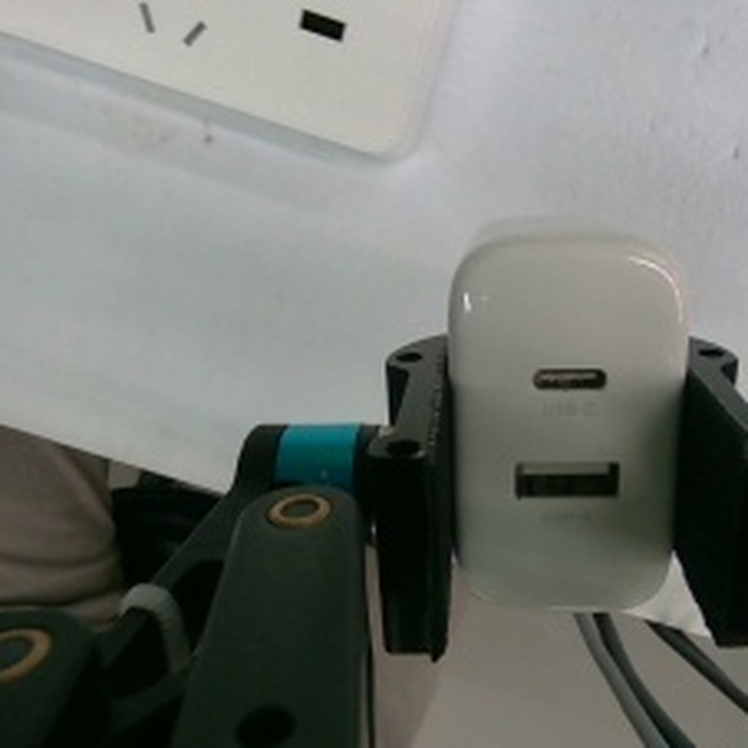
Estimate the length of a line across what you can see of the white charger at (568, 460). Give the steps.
Real span ≈ 5.7 cm
Opposite edges: (568, 225), (568, 607)
Span in the image = 607 - 225 = 382 px
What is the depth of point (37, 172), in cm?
23.6
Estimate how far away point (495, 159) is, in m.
0.232
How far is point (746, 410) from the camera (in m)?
0.088
